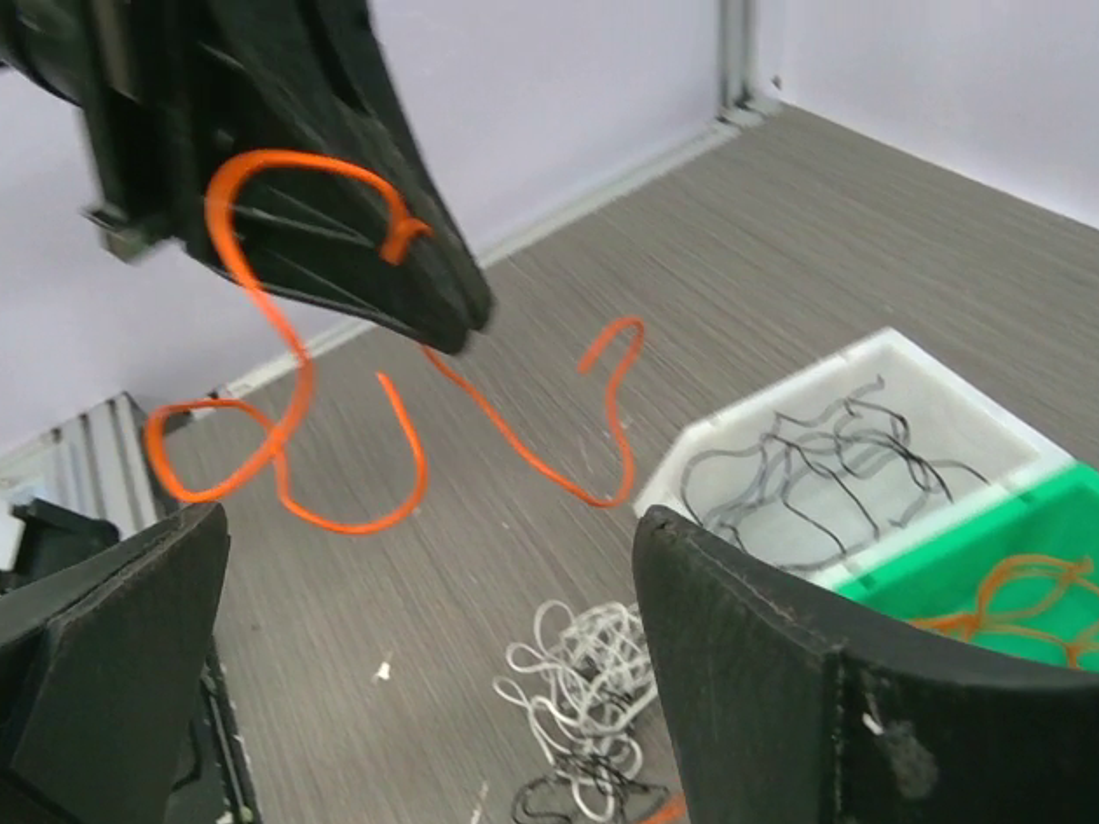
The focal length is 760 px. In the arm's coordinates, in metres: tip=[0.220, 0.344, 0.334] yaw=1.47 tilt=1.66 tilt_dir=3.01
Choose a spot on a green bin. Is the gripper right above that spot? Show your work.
Green bin: at (1071, 519)
Spot straight below the gripper: below the image
Error right in the image: about 0.262 m
Error up in the image: about 0.133 m
Image right, in the arm's axes = (cos(yaw), sin(yaw)) = (cos(1.47), sin(1.47)) = (0.101, 0.995)
Image up, in the arm's axes = (-sin(yaw), cos(yaw)) = (-0.995, 0.101)
Move = error right * image right + error up * image up = 0.262 * (0.101, 0.995) + 0.133 * (-0.995, 0.101) = (-0.106, 0.274) m
Target = tip + move = (0.220, 0.344) + (-0.106, 0.274) = (0.114, 0.618) m
Distance to move = sqrt((-0.106)^2 + 0.274^2) = 0.294 m
Lined up (within 0.02 m)? 0.294 >= 0.02, so no
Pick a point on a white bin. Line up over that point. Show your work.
White bin: at (857, 487)
Spot straight below the gripper: below the image
Error right in the image: about 0.196 m
Error up in the image: about 0.210 m
Image right, in the arm's axes = (cos(yaw), sin(yaw)) = (cos(1.47), sin(1.47)) = (0.101, 0.995)
Image up, in the arm's axes = (-sin(yaw), cos(yaw)) = (-0.995, 0.101)
Move = error right * image right + error up * image up = 0.196 * (0.101, 0.995) + 0.210 * (-0.995, 0.101) = (-0.189, 0.216) m
Target = tip + move = (0.220, 0.344) + (-0.189, 0.216) = (0.031, 0.560) m
Distance to move = sqrt((-0.189)^2 + 0.216^2) = 0.287 m
Lined up before moving (within 0.02 m)? 0.287 >= 0.02, so no
